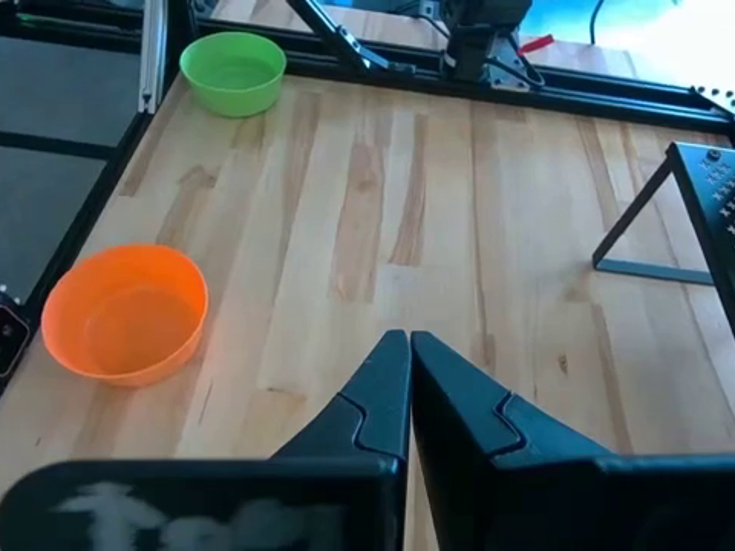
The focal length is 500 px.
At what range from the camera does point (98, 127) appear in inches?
65.18

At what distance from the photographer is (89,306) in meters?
0.412

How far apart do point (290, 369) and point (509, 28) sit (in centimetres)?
45.5

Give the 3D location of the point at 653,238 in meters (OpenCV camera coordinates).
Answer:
(0.311, -0.041, 0.536)

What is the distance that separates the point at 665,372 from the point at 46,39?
2.658 ft

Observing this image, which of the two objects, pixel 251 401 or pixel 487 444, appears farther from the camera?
pixel 251 401

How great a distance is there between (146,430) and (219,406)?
0.055m

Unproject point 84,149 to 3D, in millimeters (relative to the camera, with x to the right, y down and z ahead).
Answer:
(-905, -405, 1591)

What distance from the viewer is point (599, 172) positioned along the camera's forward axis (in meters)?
0.590

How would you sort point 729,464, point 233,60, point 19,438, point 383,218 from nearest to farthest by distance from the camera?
point 729,464 < point 19,438 < point 383,218 < point 233,60

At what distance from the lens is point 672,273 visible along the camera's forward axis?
1.660ft

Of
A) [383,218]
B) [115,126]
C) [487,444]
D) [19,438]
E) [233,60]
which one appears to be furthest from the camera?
[115,126]

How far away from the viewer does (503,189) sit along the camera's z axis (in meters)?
0.558

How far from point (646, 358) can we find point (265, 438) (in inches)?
13.47

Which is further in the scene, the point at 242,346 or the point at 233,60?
the point at 233,60

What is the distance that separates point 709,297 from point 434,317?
11.36 inches

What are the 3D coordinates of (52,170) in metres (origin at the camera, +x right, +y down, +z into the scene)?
(-0.975, -0.325, 1.538)

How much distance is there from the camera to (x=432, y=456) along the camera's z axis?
8.9 centimetres

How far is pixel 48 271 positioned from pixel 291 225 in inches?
8.68

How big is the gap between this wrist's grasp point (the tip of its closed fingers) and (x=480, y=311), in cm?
36.5

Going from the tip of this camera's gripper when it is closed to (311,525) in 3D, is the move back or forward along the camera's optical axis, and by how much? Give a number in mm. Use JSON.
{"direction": "back", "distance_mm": 74}

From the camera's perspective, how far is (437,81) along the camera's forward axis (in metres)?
0.635

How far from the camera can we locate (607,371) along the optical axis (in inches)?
17.21

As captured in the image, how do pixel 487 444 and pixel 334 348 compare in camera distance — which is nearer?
pixel 487 444

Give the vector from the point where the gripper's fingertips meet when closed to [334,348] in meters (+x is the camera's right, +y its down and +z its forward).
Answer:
(-0.039, 0.043, 0.317)

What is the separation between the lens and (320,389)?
1.323 feet

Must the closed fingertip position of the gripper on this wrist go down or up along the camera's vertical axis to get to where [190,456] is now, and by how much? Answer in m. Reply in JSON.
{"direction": "down", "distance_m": 0.115}
